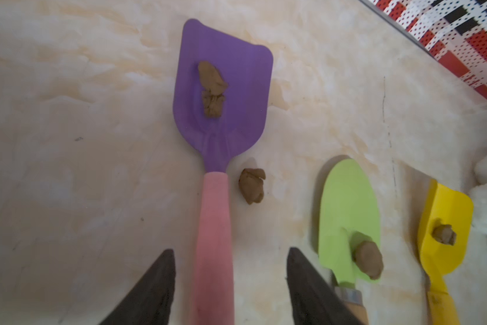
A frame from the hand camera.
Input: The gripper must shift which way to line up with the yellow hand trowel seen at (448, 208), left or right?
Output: right
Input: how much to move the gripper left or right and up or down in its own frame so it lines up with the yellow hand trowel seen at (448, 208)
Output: right 0.241 m, down 0.067 m
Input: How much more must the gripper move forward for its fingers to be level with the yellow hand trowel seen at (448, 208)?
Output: 0.103 m
